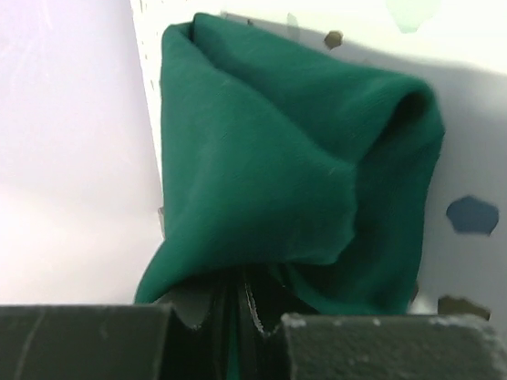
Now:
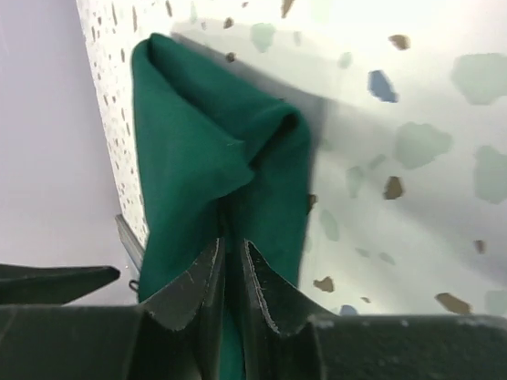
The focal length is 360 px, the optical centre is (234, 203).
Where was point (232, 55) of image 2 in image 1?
[337, 35]
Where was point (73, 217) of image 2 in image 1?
[112, 207]
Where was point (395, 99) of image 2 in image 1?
out of view
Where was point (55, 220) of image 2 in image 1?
[93, 210]
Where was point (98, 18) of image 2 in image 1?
out of view
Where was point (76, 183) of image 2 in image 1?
[116, 172]
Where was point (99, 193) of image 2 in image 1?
[141, 184]
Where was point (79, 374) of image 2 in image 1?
on the gripper
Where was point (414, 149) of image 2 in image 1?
out of view
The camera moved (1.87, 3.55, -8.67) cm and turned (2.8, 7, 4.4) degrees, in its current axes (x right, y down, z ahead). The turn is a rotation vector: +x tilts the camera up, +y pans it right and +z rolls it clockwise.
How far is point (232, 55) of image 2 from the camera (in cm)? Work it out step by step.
In image 1: (337, 35)
Lens distortion: small
Corrected for the turn = (337, 35) rotated by (-2.8, -7, -4.4) degrees = (277, 54)
Disparity in x = 277 − 232 = 45 px
Pixels from centre = 277 − 234 = 43 px
Depth = (focal length × move right − pixels from centre × move ahead) ÷ disparity = (360 × 1.87 − 43 × (-8.67)) ÷ 45 = (673.2 − (-372.81)) ÷ 45 = 1046.01 ÷ 45 = 23.2 cm
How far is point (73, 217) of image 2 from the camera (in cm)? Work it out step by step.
In image 1: (112, 207)
Lens distortion: small
Corrected for the turn = (112, 207) rotated by (-2.8, -7, -4.4) degrees = (62, 237)
Disparity in y = 237 − 217 = 20 px
Pixels from centre = 237 − 203 = 34 px
Depth = (focal length × move down − pixels from centre × move ahead) ÷ disparity = (360 × 3.55 − 34 × (-8.67)) ÷ 20 = (1278 − (-294.78)) ÷ 20 = 1572.78 ÷ 20 = 78.6 cm
